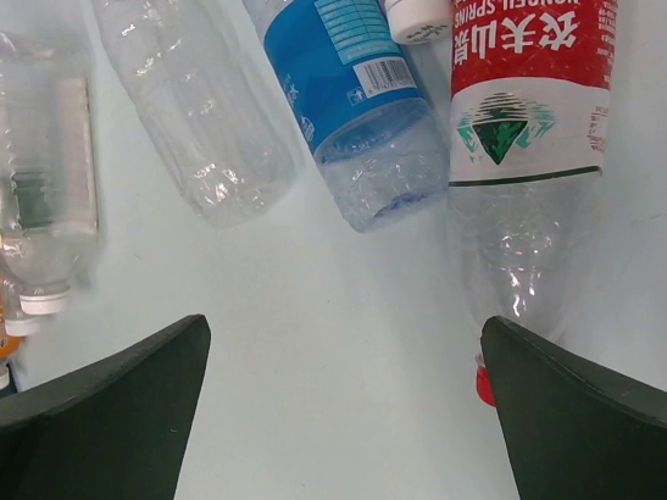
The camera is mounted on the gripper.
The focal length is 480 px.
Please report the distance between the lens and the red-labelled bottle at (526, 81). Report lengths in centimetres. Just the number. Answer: 17.2
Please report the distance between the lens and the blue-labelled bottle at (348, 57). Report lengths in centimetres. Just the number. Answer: 21.6
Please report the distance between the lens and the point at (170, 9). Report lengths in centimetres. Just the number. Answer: 32.8
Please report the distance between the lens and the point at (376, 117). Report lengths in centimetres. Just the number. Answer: 21.7
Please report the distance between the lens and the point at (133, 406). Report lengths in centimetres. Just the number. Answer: 9.9
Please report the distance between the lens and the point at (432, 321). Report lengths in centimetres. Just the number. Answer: 27.5
